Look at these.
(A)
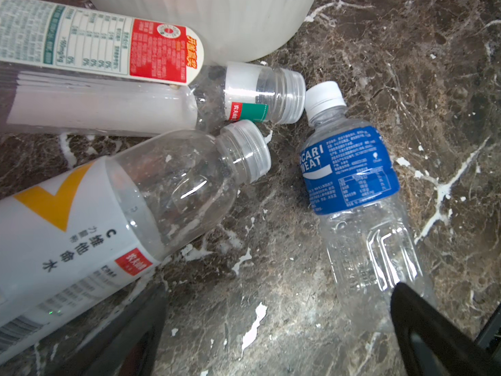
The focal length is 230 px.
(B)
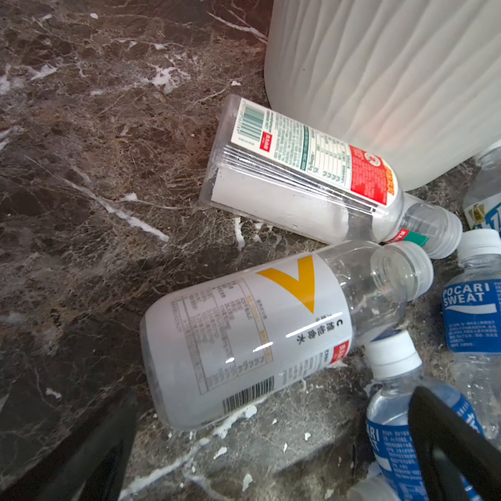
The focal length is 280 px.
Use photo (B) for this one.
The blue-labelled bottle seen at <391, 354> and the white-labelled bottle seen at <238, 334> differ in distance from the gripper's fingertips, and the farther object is the blue-labelled bottle.
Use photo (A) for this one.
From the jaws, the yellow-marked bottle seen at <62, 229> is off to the left as seen in the photo.
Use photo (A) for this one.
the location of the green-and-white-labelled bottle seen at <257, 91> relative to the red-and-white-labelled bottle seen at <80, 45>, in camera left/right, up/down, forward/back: 8.6 centimeters to the right, 0.8 centimeters down and 4.8 centimeters forward
